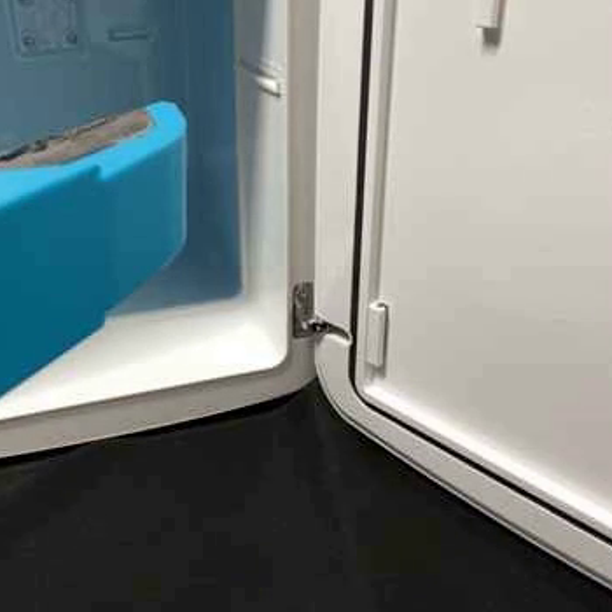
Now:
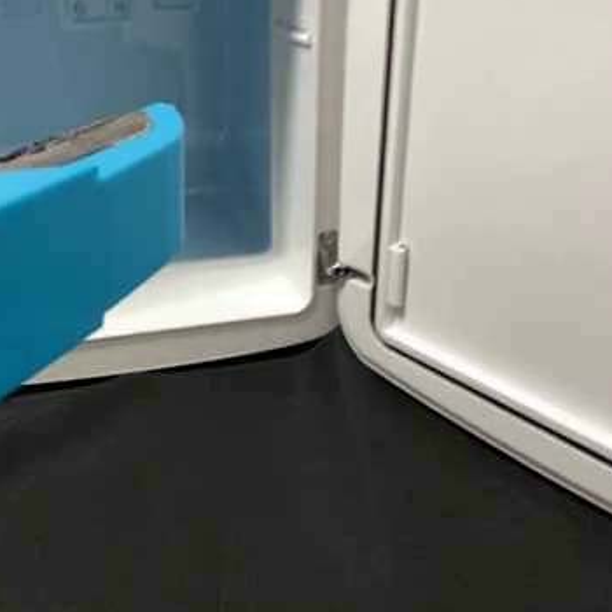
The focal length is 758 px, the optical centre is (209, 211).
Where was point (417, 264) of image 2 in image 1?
[397, 323]
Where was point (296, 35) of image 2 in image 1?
[263, 81]
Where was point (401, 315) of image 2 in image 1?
[382, 374]
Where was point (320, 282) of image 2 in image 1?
[296, 335]
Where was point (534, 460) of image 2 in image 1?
[525, 529]
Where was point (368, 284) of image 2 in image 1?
[346, 340]
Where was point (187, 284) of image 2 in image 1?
[154, 337]
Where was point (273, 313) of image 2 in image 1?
[247, 369]
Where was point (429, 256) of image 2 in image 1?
[409, 312]
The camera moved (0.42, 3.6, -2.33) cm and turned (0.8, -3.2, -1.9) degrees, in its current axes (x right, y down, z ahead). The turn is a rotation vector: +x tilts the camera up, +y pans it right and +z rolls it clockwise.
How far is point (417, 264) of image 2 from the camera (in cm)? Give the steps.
In image 1: (397, 323)
Lens distortion: small
Corrected for the turn = (397, 323) rotated by (-0.8, 3.2, 1.9) degrees = (439, 343)
Disparity in y = 343 − 264 = 79 px
Pixels from centre = 343 − 211 = 132 px
Depth = (focal length × move down − pixels from centre × move ahead) / disparity = (758 × 3.6 − 132 × (-2.33)) / 79 = (2728.8 − (-307.56)) / 79 = 3036.36 / 79 = 38.4 cm
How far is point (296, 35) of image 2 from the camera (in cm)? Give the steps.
In image 1: (263, 81)
Lens distortion: small
Corrected for the turn = (263, 81) rotated by (-0.8, 3.2, 1.9) degrees = (310, 94)
Disparity in y = 94 − 35 = 59 px
Pixels from centre = 94 − 211 = -117 px
Depth = (focal length × move down − pixels from centre × move ahead) / disparity = (758 × 3.6 − (-117) × (-2.33)) / 59 = (2728.8 − 272.61) / 59 = 2456.19 / 59 = 41.6 cm
